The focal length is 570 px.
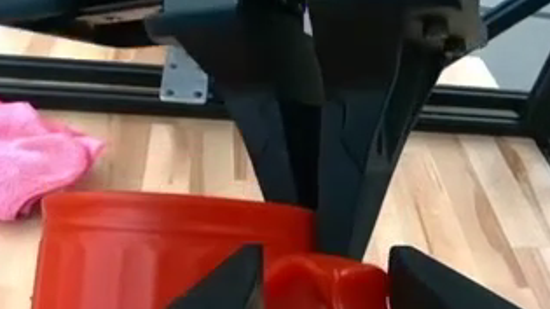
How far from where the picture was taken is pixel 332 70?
0.496 feet

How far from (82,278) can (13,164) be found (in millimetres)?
411

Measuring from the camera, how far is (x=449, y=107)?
0.79 m

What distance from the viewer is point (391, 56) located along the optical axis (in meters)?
0.14

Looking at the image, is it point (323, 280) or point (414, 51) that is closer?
point (323, 280)

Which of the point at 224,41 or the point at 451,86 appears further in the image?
the point at 451,86

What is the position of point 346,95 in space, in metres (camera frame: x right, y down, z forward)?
(0.019, -0.016, 0.152)

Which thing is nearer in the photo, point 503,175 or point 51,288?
point 51,288

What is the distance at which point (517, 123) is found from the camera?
78.6cm

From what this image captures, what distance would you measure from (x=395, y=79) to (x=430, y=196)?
0.54 meters

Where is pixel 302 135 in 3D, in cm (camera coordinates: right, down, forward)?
(0.8, -0.6, 16.5)

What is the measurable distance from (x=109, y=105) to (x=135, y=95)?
30mm

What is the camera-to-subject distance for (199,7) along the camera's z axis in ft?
0.47

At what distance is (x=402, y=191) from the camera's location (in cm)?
66.7

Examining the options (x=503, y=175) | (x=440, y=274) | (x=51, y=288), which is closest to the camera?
(x=440, y=274)

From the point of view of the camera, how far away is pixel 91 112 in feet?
2.03

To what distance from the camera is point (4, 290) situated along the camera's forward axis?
447 mm

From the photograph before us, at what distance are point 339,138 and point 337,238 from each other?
0.03m

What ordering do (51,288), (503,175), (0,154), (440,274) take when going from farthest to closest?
(503,175) > (0,154) > (51,288) > (440,274)

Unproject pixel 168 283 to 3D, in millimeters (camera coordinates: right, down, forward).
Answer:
(-22, 27, 118)

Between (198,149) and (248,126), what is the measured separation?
1.476 ft

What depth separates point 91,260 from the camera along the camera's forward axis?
0.390 ft
